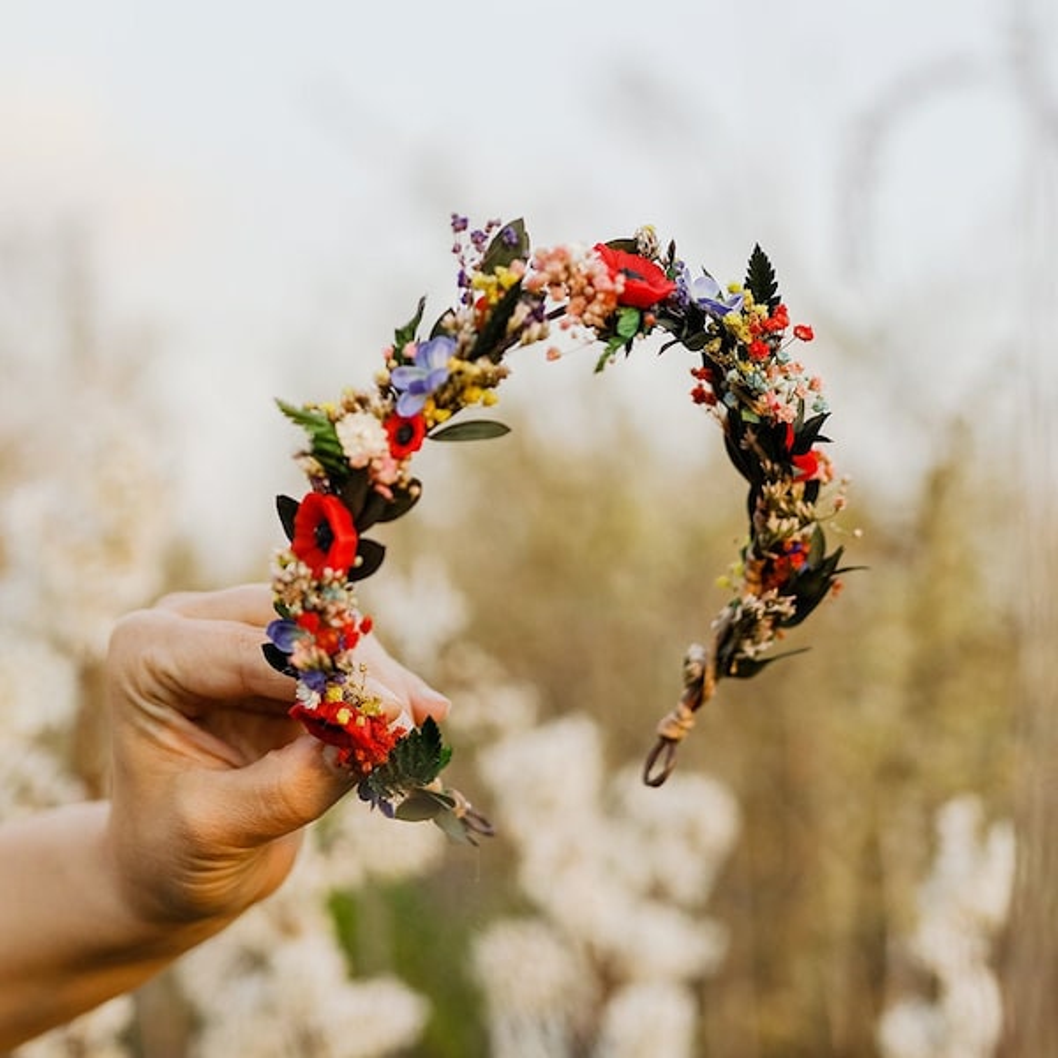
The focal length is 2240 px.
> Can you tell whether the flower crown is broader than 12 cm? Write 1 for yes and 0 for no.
1
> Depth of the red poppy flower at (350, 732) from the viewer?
approximately 68.6 cm
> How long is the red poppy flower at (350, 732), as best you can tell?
approximately 3.3 cm
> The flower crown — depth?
approximately 67.2 cm
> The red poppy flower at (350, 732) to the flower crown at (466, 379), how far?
approximately 11.4 cm
